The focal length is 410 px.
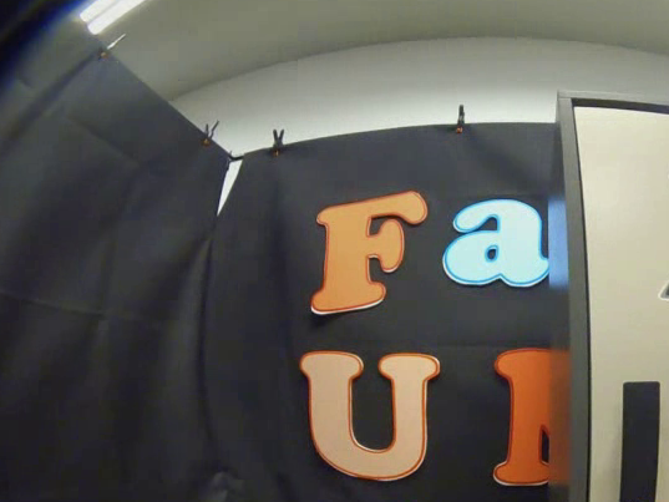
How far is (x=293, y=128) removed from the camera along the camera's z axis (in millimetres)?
1347

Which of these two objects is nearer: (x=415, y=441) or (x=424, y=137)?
(x=415, y=441)

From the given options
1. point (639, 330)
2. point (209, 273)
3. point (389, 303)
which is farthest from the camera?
point (209, 273)

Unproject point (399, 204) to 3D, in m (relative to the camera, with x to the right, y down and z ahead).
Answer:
(0.158, -0.132, 1.005)

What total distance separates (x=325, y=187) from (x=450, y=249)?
427 millimetres

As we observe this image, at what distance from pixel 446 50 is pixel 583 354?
1.800m

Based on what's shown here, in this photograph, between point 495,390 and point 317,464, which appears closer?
point 495,390

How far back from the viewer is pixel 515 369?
0.682 meters

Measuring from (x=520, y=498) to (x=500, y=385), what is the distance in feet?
0.914

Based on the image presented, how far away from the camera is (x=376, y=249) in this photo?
0.968 m

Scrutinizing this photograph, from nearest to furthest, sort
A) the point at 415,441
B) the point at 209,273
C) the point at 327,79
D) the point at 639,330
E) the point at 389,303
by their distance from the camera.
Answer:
the point at 639,330, the point at 415,441, the point at 389,303, the point at 209,273, the point at 327,79

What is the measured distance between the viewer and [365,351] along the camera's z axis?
869mm

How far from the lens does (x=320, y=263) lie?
1.015 m

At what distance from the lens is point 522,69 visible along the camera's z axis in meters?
1.478

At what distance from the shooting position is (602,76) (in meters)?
1.389

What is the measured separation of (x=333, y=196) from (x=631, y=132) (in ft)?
2.743

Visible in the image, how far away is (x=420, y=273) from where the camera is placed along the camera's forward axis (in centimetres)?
89.6

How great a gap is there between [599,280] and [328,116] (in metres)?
1.361

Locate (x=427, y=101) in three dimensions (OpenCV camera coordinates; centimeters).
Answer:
(28.0, -63.3, 136.9)

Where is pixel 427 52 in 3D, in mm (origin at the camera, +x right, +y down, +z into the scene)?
(300, -1058, 1635)

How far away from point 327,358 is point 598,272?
711mm

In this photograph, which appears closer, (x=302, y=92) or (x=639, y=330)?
(x=639, y=330)

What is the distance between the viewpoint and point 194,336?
95.8 cm
